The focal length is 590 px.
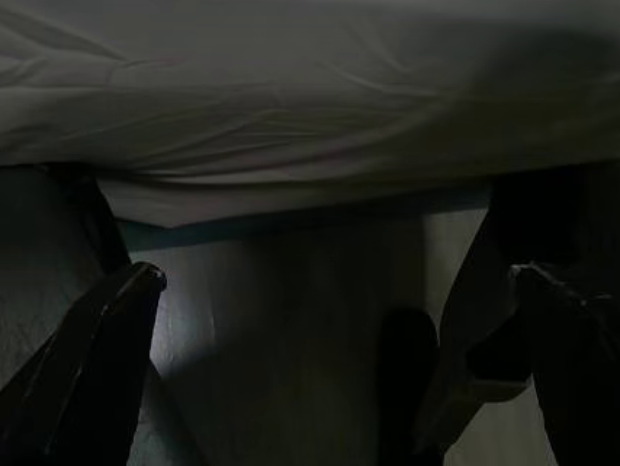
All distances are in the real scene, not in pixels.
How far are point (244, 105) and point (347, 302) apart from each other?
1.593 feet

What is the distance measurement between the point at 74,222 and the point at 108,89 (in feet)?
0.254

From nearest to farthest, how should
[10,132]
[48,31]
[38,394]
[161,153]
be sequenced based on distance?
[38,394] < [48,31] < [10,132] < [161,153]

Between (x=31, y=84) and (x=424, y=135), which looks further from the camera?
(x=424, y=135)

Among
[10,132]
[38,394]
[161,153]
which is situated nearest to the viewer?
[38,394]

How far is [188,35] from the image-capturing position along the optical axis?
6.15 inches

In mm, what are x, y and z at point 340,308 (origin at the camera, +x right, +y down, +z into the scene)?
(33, 82, 646)

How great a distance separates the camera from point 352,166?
0.872 ft

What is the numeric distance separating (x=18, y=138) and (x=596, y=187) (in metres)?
0.305

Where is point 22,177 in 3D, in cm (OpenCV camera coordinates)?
(-10.6, -2.0, 21.5)

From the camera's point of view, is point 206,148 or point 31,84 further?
point 206,148

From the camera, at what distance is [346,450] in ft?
2.018

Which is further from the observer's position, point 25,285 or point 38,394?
point 25,285

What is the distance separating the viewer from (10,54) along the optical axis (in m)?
0.145

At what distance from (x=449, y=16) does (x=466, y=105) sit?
4.0cm

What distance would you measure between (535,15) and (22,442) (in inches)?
8.06

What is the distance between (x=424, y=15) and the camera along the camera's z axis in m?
0.187

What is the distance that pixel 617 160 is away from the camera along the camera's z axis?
335 millimetres

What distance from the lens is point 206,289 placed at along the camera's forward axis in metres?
0.610

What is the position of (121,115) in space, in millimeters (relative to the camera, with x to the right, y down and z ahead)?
(-57, -35, 176)

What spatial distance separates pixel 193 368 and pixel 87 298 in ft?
1.721

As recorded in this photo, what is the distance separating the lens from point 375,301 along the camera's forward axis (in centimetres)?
65.8

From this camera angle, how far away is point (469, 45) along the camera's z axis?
0.199m
